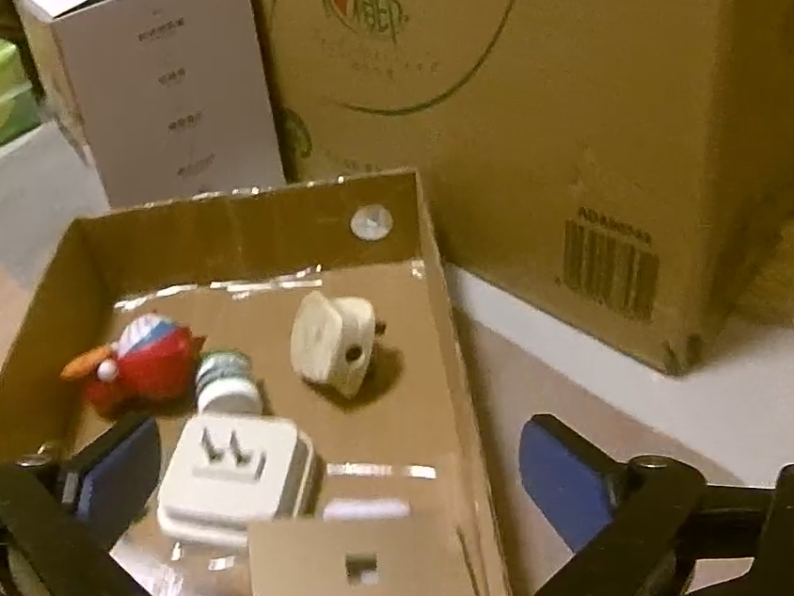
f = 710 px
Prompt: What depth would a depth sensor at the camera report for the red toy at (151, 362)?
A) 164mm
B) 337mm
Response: B

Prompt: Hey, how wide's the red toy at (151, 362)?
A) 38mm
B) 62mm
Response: A

